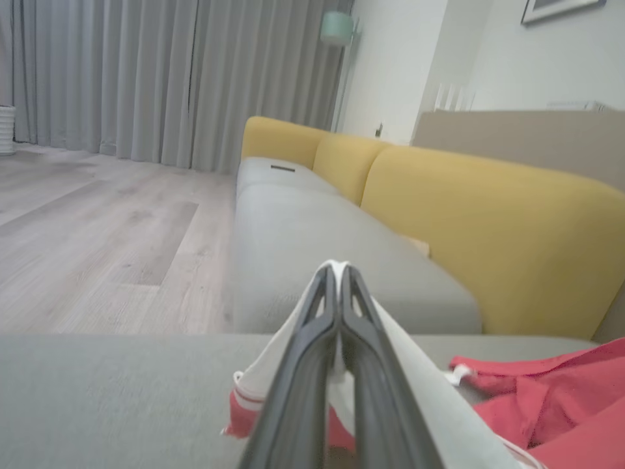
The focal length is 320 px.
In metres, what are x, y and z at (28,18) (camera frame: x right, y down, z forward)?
(-2.457, -1.871, 2.834)

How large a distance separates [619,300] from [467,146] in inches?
35.12

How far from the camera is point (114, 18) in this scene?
2970 mm

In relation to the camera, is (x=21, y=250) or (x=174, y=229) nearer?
(x=21, y=250)

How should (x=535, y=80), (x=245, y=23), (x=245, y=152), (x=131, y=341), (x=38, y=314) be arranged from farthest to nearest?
(x=245, y=23), (x=245, y=152), (x=535, y=80), (x=38, y=314), (x=131, y=341)

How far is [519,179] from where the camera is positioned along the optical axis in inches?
31.39

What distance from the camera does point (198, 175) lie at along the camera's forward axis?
10.483 feet

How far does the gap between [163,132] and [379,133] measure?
2.241 metres

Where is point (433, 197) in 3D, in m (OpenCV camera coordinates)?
(0.427, -0.131, 1.094)

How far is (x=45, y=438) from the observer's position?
0.243m

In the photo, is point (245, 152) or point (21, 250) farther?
point (245, 152)

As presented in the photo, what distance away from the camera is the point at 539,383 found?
11.65 inches

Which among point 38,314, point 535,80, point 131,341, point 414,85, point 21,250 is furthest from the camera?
point 414,85

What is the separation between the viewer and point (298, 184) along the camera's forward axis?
1671 millimetres

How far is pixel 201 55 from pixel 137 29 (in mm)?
576

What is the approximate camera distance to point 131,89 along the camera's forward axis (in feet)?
10.391

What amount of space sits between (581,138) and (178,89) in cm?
335.1

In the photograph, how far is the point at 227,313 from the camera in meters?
1.090

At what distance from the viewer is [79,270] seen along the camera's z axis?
1.179 m

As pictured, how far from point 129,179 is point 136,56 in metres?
1.368

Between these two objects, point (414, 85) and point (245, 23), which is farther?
point (245, 23)

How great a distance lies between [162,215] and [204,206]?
1.249 ft

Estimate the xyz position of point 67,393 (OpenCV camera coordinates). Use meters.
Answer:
(-0.222, 0.144, 0.288)
